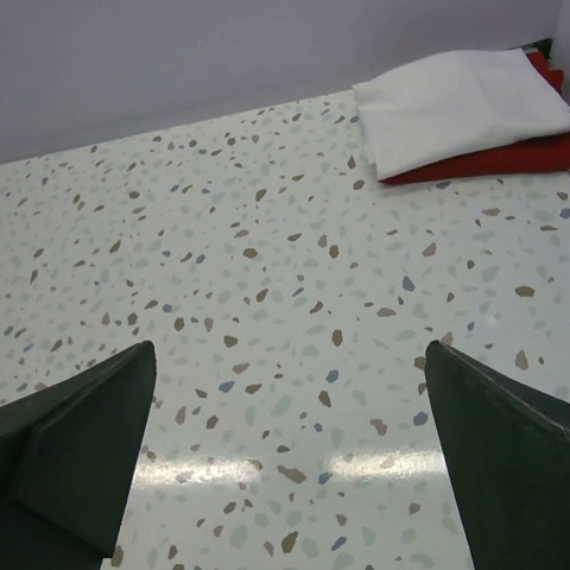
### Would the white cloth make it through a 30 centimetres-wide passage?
Yes

